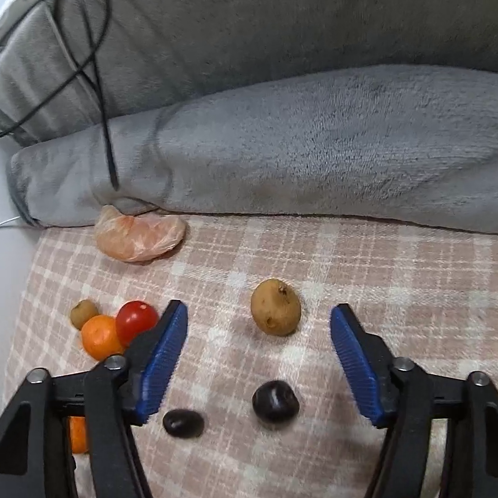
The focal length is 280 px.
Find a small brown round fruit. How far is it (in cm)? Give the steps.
Position in the image: (273, 304)
Endpoints: (275, 279), (275, 335)
Apparent size = 335 - 279 = 56 px
Physical size ≈ 2.9 cm
Depth = focal length · physical size / apparent size = 280 · 2.9 / 56 = 14.5 cm
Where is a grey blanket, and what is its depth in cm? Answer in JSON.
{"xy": [462, 149], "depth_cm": 10.9}
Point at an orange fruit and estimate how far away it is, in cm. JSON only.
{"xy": [99, 339], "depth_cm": 16.5}
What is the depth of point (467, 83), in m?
0.096
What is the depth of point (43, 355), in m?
0.214
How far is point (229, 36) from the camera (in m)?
0.131
